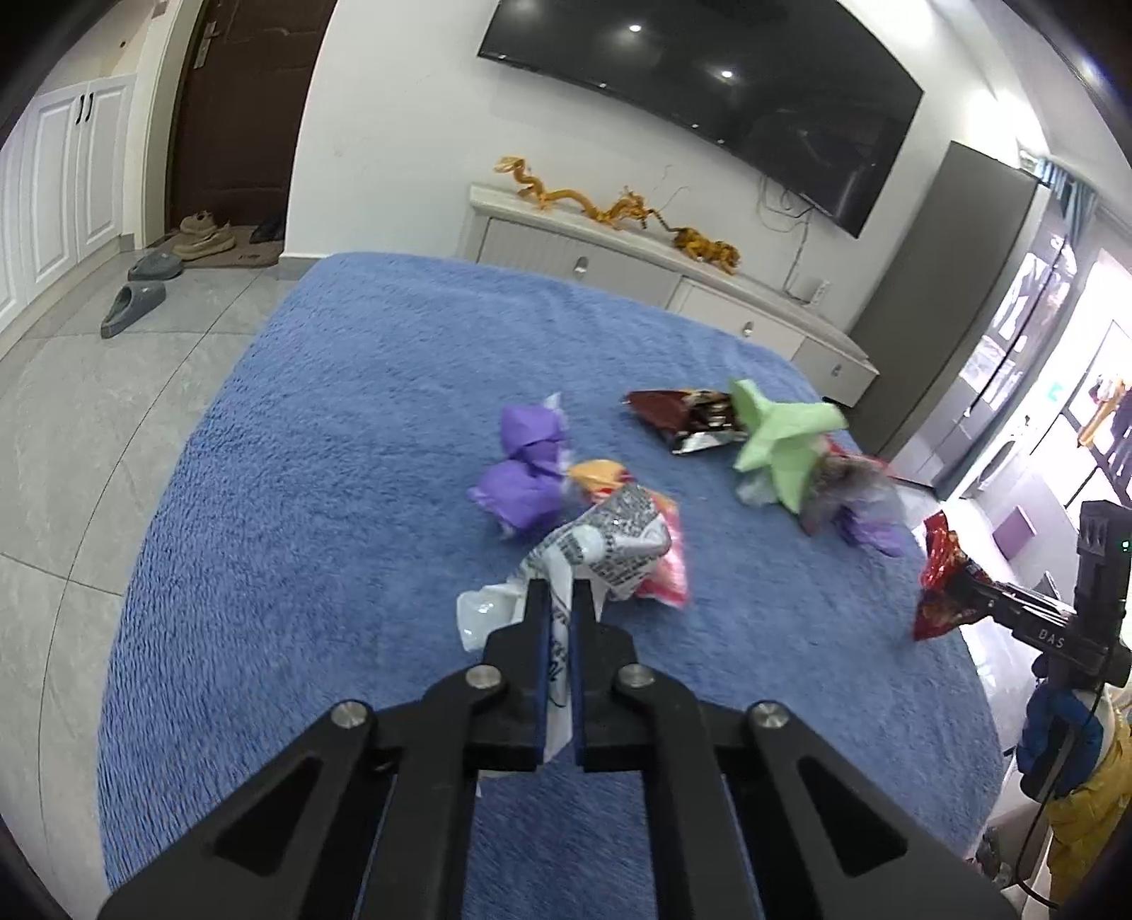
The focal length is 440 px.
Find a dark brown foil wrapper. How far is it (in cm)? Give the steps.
Position in the image: (693, 420)
Endpoints: (685, 390), (685, 453)
Size in pixels = 453 - 390 = 63 px
Real size ~ 4.1 cm
Distance from the camera = focal length * real size / size in pixels = 440 * 4.1 / 63 = 28.6 cm
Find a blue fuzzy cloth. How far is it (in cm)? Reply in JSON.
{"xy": [316, 538], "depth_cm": 15.8}
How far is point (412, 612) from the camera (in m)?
0.152
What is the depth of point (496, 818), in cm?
10.9
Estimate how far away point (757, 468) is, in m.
0.266
